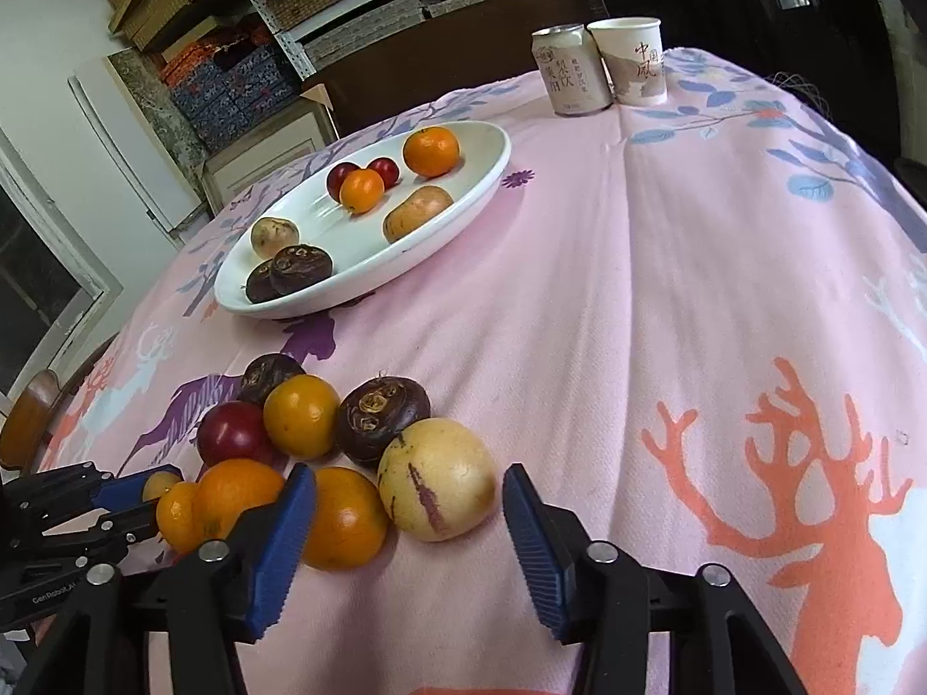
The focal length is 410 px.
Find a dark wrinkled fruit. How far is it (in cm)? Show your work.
Pixel: (378, 409)
Edges: (342, 449), (414, 381)
Size in pixels = √((414 − 342)² + (449 − 381)²) = 99 px
Real size ≈ 3.9 cm
Depth = focal length × real size ÷ size in pixels = 410 × 3.9 ÷ 99 = 16.2 cm
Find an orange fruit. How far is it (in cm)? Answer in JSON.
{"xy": [349, 526], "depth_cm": 12.3}
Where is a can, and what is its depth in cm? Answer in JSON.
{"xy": [567, 55], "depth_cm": 26.9}
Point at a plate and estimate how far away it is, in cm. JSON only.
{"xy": [367, 262], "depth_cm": 20.1}
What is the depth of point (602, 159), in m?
0.24
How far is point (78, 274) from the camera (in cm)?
106.7
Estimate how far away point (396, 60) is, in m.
0.93
